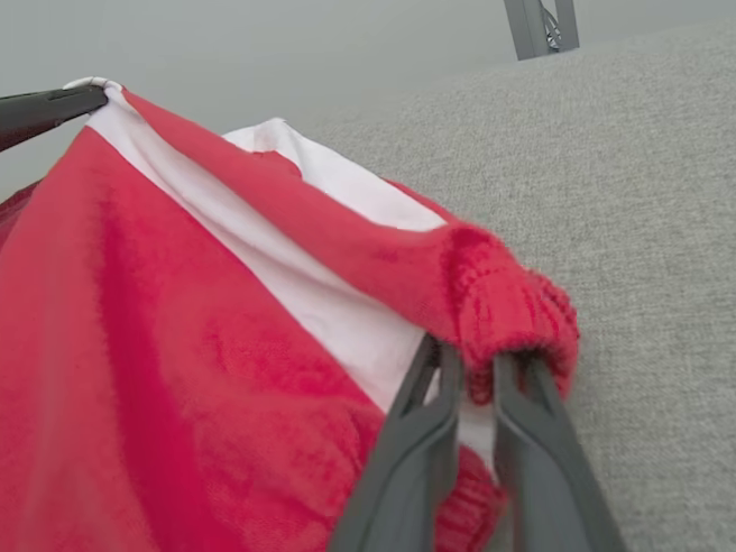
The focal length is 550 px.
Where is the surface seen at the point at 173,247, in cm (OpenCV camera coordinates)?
(-6.1, -0.9, 19.0)

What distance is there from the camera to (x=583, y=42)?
55.2 centimetres

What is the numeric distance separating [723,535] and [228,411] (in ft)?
0.356

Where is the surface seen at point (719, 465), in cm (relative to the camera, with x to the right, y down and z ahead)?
(6.9, 3.7, 9.7)

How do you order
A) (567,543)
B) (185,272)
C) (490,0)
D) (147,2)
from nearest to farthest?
(567,543)
(185,272)
(490,0)
(147,2)

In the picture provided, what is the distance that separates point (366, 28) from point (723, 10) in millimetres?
366

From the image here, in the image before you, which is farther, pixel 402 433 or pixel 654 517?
pixel 654 517

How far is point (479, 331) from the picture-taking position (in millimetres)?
91

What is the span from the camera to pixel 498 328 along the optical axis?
9.0cm

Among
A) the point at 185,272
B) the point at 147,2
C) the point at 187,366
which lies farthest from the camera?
the point at 147,2

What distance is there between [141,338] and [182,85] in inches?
24.53

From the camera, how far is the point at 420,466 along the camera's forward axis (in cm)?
6.9

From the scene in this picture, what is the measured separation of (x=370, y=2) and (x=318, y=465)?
0.568 metres

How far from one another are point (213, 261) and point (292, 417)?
0.228 ft

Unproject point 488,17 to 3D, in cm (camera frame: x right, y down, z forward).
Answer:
(12.4, -26.9, 55.9)

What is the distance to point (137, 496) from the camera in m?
0.127

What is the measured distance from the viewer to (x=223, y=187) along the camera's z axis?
19.5cm

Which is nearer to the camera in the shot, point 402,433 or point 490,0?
point 402,433

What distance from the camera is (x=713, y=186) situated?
0.155 meters

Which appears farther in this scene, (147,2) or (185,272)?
(147,2)

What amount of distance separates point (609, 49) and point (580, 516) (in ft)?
0.948

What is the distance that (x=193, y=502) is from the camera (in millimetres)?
128

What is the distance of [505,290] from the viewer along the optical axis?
3.74 inches
